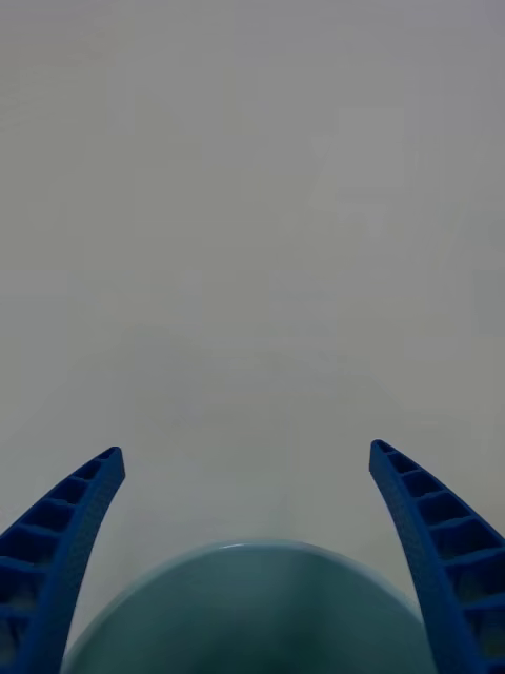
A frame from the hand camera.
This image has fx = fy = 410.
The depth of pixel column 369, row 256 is 0.256m.
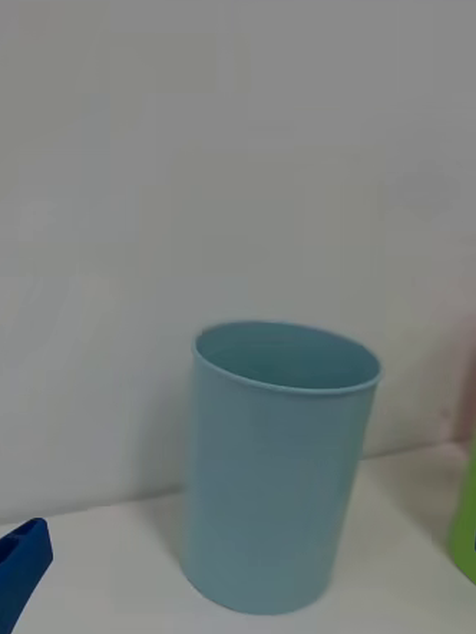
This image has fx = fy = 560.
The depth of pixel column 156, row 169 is 0.518m.
